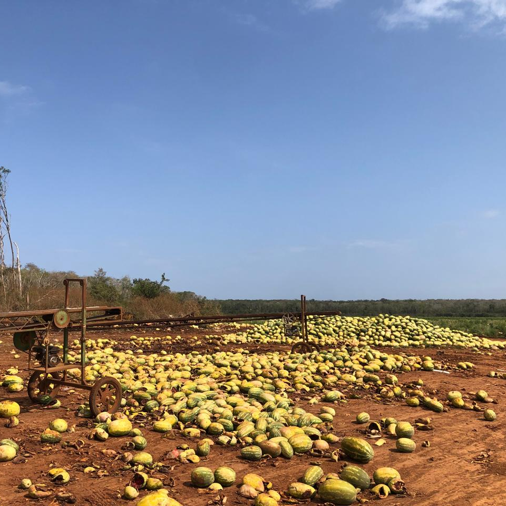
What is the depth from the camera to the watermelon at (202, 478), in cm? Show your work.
Edges: (190, 478), (214, 478)
Real size parallel to the image plane ≈ 21.2 cm
Size in the image = 214 − 190 = 24 px
Focal length ≈ 440 px
Distance = focal length × real size ÷ size in the image = 440 × 21.2 ÷ 24 = 388.7 cm
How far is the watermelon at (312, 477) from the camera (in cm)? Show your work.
Edges: (319, 466), (305, 484)
Real size parallel to the image plane ≈ 19.7 cm
Size in the image = √((319 − 305)² + (484 − 466)²) = 23 px
Distance = focal length × real size ÷ size in the image = 440 × 19.7 ÷ 23 = 376.9 cm
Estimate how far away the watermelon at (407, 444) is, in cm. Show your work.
Edges: (395, 445), (416, 445)
Real size parallel to the image plane ≈ 22.9 cm
Size in the image = 416 − 395 = 21 px
Distance = focal length × real size ÷ size in the image = 440 × 22.9 ÷ 21 = 479.8 cm
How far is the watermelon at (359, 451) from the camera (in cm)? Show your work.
Edges: (341, 450), (373, 450)
Real size parallel to the image plane ≈ 32.9 cm
Size in the image = 373 − 341 = 32 px
Distance = focal length × real size ÷ size in the image = 440 × 32.9 ÷ 32 = 452.4 cm
